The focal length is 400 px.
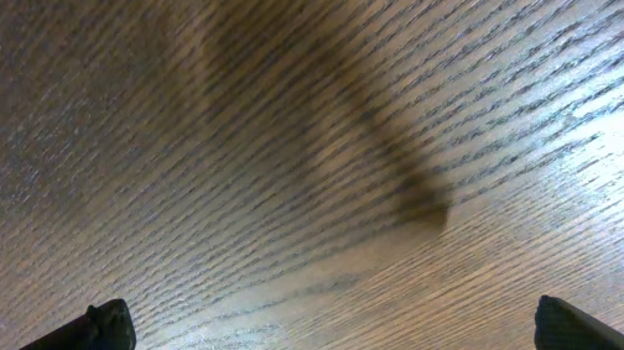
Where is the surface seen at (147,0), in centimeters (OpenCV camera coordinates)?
(-3.6, -3.8, 8.9)

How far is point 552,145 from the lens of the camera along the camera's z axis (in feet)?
0.326

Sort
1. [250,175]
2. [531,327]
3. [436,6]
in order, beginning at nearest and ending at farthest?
[436,6] < [250,175] < [531,327]

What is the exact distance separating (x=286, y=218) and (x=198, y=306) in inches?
1.96

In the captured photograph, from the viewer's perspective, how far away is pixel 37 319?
147 mm

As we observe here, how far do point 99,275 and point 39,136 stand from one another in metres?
0.050

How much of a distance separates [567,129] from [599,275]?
0.054 m

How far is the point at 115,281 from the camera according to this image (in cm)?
13.5

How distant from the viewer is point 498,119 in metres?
0.097

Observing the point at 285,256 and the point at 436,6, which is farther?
the point at 285,256

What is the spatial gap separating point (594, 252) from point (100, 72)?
0.473 ft

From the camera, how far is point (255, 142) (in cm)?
10.5

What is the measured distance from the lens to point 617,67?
0.089 meters

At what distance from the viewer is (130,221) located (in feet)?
0.397

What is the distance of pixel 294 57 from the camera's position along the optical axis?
9.3 cm

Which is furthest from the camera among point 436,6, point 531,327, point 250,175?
point 531,327

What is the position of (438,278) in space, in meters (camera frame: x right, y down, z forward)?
(0.040, 0.033, 0.124)

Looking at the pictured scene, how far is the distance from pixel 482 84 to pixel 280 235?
68mm

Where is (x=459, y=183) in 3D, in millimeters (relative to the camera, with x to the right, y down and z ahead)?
(40, 2, 107)

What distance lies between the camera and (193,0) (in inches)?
3.48

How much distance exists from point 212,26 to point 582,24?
0.082 meters

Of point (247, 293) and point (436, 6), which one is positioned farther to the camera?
point (247, 293)

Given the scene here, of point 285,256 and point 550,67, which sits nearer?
point 550,67
